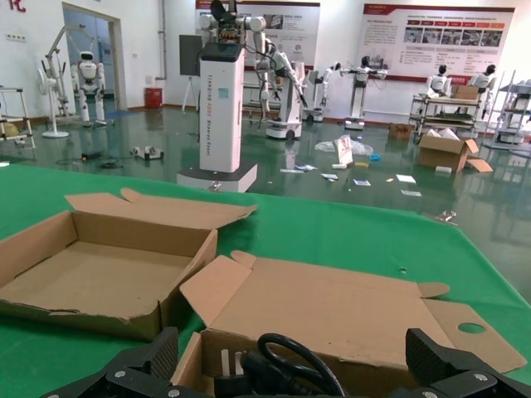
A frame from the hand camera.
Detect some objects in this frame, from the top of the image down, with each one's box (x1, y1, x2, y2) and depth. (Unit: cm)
1. white mobile robot: [177, 0, 266, 192], 269.6 cm
2. wall poster: [195, 0, 320, 69], 663.8 cm
3. wall poster: [358, 3, 514, 84], 625.3 cm
4. white humanoid robot: [266, 39, 307, 139], 541.5 cm
5. white humanoid robot: [71, 51, 107, 127], 525.7 cm
6. white humanoid robot: [340, 56, 387, 130], 683.2 cm
7. white humanoid robot: [303, 62, 341, 123], 688.7 cm
8. white humanoid robot: [468, 65, 496, 119], 560.0 cm
9. red box: [144, 88, 163, 109], 707.2 cm
10. metal cart: [409, 95, 480, 143], 598.1 cm
11. open cardboard box: [417, 134, 493, 172], 454.7 cm
12. clear plastic bag: [351, 139, 373, 156], 512.3 cm
13. clear plastic bag: [314, 142, 335, 153], 517.3 cm
14. open cardboard box: [0, 189, 256, 341], 47.4 cm
15. open cardboard box: [172, 251, 526, 396], 33.8 cm

